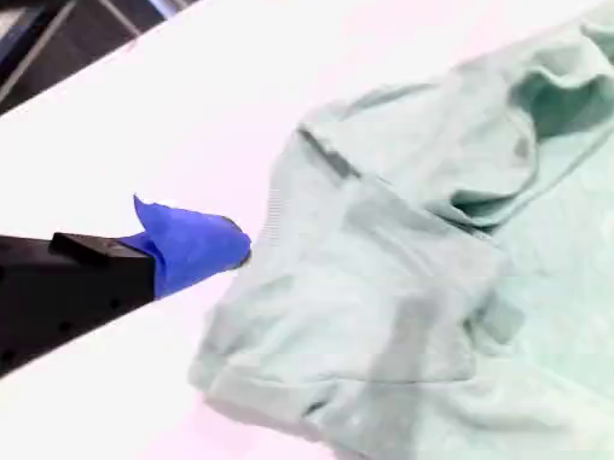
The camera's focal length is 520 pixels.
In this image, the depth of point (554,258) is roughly 16.2 cm.
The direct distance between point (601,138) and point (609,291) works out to 6.0 cm.
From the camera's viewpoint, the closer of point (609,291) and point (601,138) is point (609,291).
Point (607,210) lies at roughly 15.9 cm from the camera.
